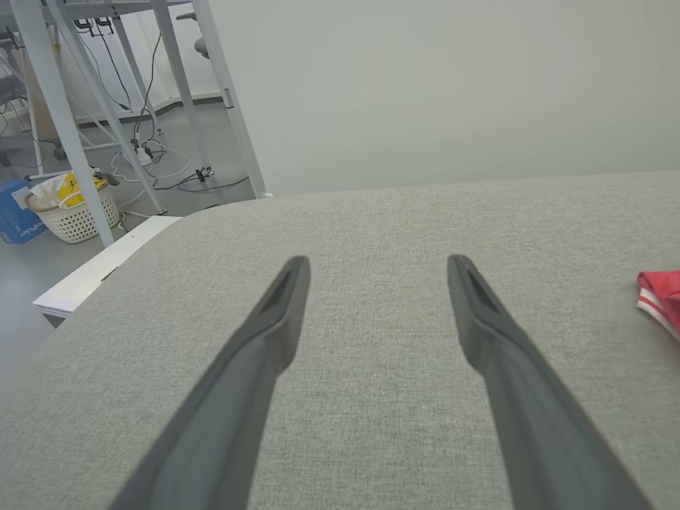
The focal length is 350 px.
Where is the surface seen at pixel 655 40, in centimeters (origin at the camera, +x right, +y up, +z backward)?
(46.0, 31.4, -44.1)

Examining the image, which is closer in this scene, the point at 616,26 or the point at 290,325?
the point at 290,325

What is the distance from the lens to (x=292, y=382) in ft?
0.73

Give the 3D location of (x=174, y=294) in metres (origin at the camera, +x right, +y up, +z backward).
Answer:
(-0.149, -0.035, -0.324)

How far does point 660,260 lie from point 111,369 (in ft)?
1.37

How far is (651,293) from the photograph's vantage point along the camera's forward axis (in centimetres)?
21.0

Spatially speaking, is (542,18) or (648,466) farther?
(542,18)

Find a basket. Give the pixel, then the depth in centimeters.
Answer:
(78, 215), 127.4 centimeters

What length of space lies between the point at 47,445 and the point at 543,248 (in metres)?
0.38

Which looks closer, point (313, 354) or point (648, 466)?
point (648, 466)

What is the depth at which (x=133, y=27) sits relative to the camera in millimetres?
2389

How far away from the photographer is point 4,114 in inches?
97.60

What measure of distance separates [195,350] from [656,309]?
0.31m

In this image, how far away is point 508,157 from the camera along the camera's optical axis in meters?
0.59

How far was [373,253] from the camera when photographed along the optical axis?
1.008 feet

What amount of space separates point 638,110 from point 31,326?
1514 mm

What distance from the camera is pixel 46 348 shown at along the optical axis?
1.035ft

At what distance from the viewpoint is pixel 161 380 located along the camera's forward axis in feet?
0.81

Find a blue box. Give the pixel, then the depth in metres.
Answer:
[10,215], 1.352 metres
